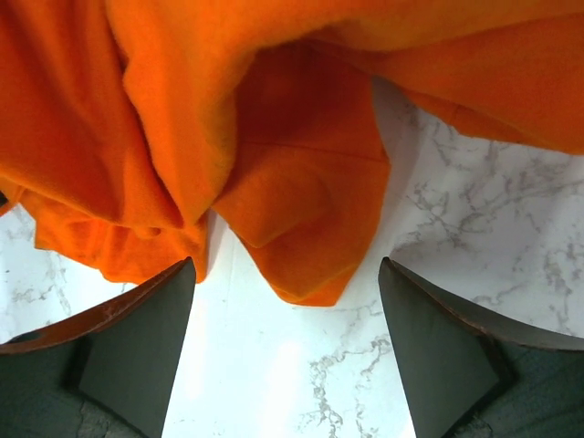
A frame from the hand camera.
(1) depth from camera for point (455, 369)
In inches, please.
Solution: 3.3
(2) Along the viewing direction, how far away is point (409, 188) (inches)?
Solution: 5.5
(3) which one is more distant point (71, 165) or point (489, 322)
Solution: point (71, 165)
(4) Say which is nearer to the lens: point (119, 345) or point (295, 400).
Solution: point (119, 345)
(5) Range to point (99, 94) (inches)?
Solution: 5.2
(6) What's the distance between point (489, 322) and point (455, 369) (inches)?
Solution: 0.5
